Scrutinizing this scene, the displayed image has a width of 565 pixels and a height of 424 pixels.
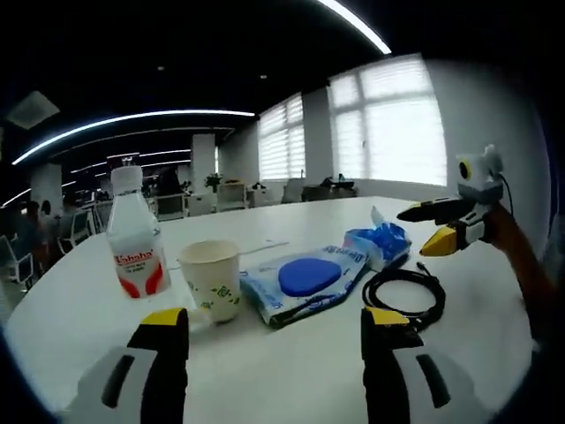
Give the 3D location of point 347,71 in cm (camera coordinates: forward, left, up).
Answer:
(207.1, -108.9, 241.8)

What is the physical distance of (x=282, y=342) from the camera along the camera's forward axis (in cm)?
16.4

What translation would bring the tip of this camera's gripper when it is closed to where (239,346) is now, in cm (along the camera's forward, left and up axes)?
(3.3, 3.7, -7.4)

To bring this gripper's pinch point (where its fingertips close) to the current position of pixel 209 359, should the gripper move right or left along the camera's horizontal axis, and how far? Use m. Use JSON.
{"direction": "left", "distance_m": 0.064}

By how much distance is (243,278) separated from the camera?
0.238 metres

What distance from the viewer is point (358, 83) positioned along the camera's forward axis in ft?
6.540

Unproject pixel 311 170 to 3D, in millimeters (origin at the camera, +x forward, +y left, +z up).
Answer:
(3270, -589, 973)

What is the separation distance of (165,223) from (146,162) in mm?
5467

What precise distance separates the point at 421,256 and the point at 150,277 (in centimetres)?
46.9

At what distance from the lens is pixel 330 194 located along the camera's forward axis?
2.362m

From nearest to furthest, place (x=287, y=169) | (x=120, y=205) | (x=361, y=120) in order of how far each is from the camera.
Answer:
1. (x=120, y=205)
2. (x=361, y=120)
3. (x=287, y=169)

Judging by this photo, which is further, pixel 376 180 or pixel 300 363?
pixel 376 180

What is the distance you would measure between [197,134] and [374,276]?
20.520 feet

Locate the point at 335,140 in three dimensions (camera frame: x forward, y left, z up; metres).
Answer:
(2.679, -0.898, 1.334)

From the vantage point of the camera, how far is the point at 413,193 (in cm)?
174.7

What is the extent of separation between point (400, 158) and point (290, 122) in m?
2.529

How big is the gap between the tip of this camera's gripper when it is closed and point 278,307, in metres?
0.083

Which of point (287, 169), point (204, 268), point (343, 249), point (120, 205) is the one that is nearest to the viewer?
point (120, 205)

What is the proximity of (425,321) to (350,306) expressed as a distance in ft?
0.338

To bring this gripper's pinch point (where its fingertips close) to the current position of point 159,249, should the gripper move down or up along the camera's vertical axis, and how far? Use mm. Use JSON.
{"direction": "up", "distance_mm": 28}

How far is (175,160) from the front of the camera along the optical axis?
502.1 centimetres

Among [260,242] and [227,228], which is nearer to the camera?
[260,242]

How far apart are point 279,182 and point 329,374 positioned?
4244 mm

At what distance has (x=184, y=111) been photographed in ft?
10.649

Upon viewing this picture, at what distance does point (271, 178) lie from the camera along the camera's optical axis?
455.4 cm

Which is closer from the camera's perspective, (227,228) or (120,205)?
(120,205)

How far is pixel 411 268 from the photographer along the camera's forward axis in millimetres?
279
